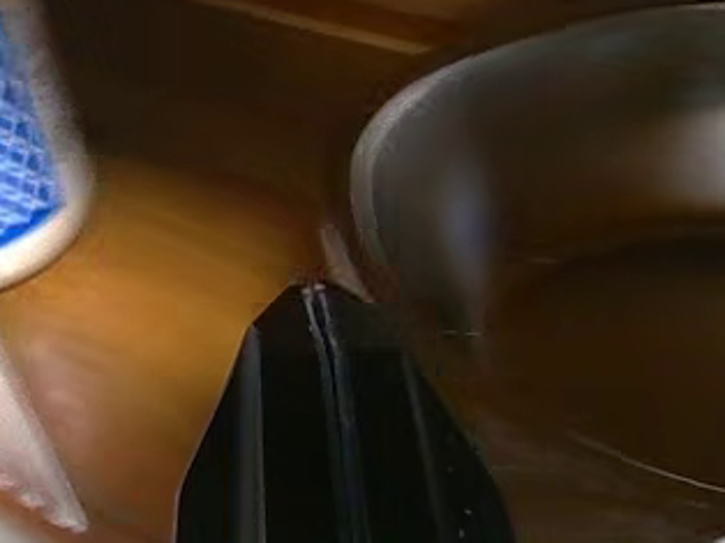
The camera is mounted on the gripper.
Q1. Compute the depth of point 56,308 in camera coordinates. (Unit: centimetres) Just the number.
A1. 20.1

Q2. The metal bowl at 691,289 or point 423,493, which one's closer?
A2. point 423,493

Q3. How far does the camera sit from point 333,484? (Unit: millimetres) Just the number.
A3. 78

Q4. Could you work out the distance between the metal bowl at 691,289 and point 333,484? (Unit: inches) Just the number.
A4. 5.8

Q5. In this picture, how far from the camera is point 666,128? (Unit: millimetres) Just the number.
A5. 222

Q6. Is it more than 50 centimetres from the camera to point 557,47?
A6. no

